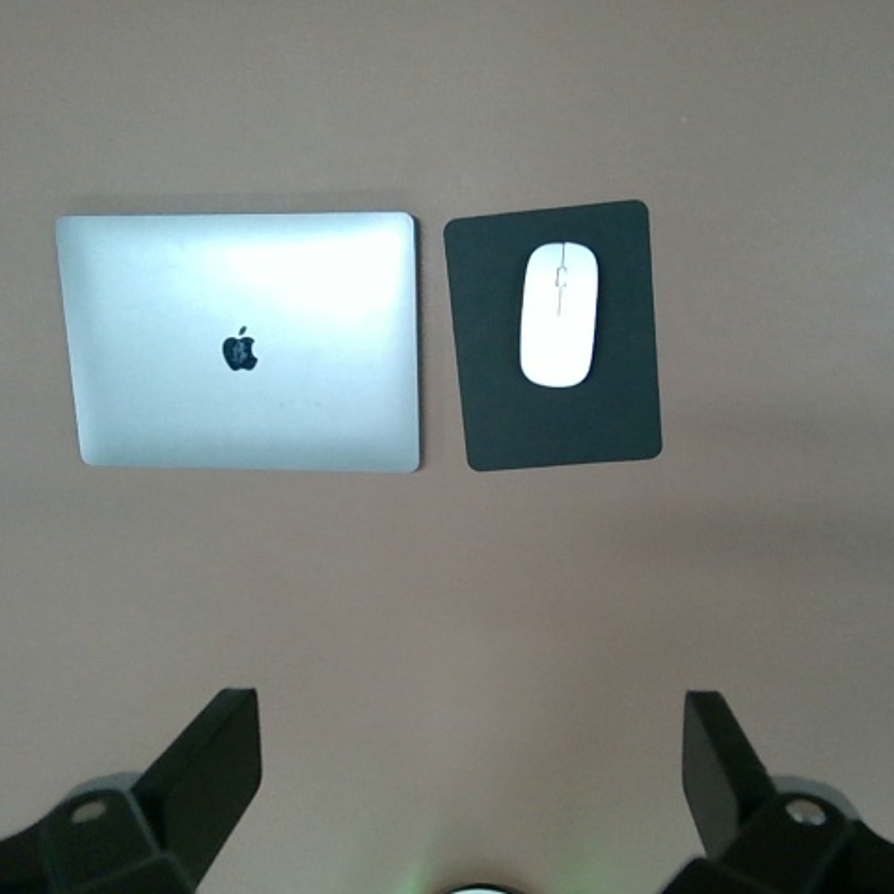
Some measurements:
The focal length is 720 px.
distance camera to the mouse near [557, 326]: 57.9cm
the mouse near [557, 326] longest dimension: 11.5cm
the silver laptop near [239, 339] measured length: 30.4cm
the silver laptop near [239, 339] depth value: 60.3cm
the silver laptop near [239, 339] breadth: 21.0cm
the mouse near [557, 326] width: 5.8cm
